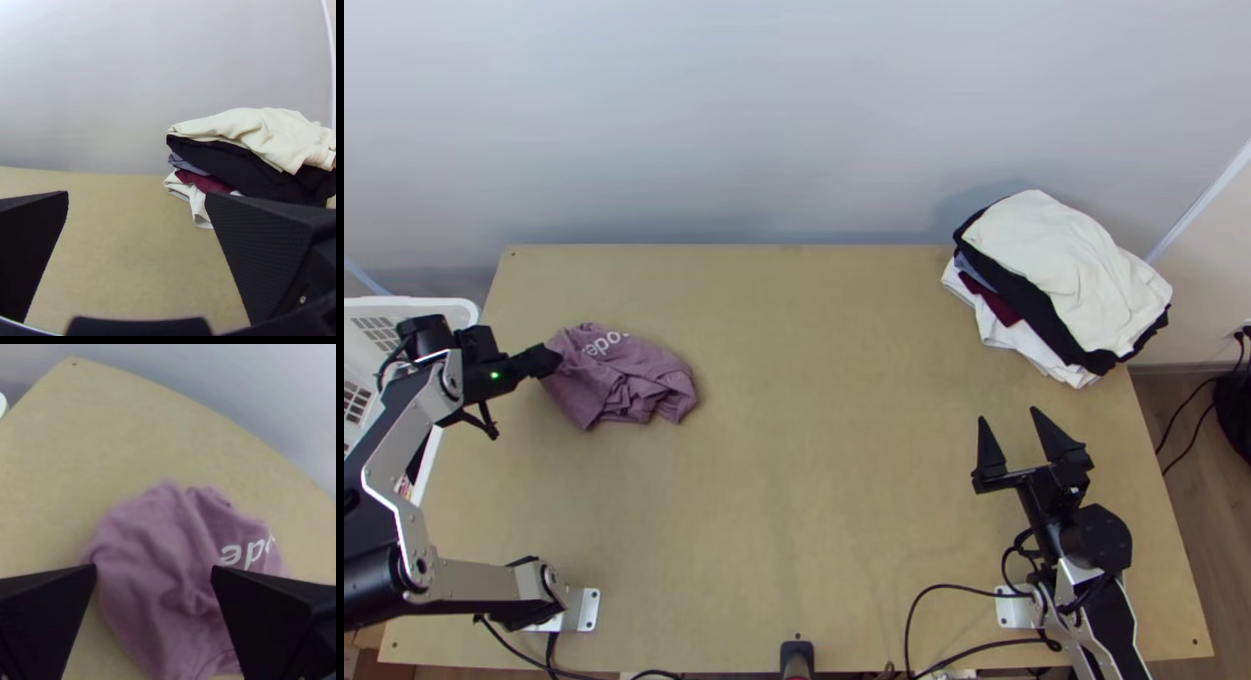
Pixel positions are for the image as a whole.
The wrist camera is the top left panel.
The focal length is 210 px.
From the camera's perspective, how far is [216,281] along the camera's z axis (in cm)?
23.3

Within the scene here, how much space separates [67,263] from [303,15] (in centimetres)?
90.4

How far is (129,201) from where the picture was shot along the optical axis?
1.435 feet

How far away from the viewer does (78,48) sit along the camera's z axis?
54.7cm

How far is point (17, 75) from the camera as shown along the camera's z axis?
573mm

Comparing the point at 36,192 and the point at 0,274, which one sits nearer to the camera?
the point at 0,274

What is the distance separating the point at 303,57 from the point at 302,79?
0.257 ft

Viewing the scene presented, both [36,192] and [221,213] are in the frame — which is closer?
[221,213]

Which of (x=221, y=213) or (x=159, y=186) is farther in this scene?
(x=159, y=186)

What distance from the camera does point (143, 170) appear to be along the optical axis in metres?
0.679

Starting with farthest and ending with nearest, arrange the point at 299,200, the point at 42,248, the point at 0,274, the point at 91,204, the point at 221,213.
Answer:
the point at 91,204
the point at 299,200
the point at 221,213
the point at 42,248
the point at 0,274

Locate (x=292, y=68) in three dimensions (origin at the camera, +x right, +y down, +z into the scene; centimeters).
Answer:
(41.3, -29.9, 55.0)

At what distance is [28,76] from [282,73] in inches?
33.61

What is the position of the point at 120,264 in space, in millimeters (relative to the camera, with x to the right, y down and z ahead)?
(-59, 132, 262)

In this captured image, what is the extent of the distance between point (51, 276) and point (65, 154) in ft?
1.737

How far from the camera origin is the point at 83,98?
605mm

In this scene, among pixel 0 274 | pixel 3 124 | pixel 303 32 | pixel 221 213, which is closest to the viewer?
pixel 0 274

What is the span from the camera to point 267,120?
297 millimetres

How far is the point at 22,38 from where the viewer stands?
522 millimetres

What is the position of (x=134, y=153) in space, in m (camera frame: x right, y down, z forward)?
(-0.104, -0.043, 0.662)

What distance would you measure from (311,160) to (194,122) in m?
0.243

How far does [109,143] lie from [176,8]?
471 mm

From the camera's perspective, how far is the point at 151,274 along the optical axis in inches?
9.78
